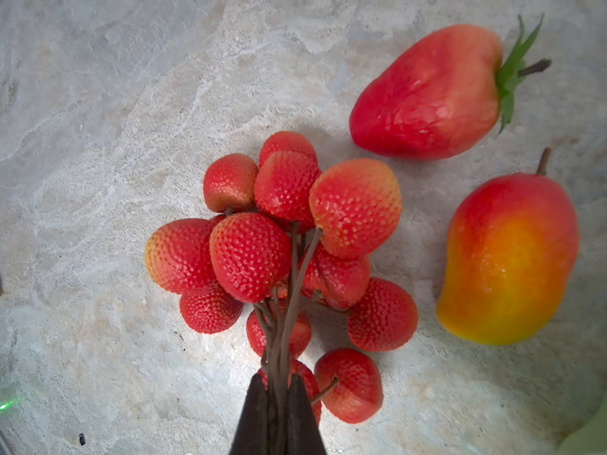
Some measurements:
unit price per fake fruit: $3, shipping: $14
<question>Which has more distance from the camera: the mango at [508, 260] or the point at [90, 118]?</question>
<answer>the point at [90, 118]</answer>
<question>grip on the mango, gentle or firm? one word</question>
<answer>Gentle</answer>
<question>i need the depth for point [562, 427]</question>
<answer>approx. 14.5 centimeters</answer>
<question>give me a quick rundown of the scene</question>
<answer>A bunch of small red bumpy fruits on brown stems is in the middle, right at the dark gripper. To the right are a red fruit with green leaves at its top and a red and yellow mango. Everything sits on a grey, stone-look surface.</answer>
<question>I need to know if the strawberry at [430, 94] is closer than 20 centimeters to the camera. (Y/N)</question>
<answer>Y</answer>
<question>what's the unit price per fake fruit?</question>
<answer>It's $3 per fake fruit.</answer>
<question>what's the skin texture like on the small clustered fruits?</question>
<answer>They're covered in small raised bumps.</answer>
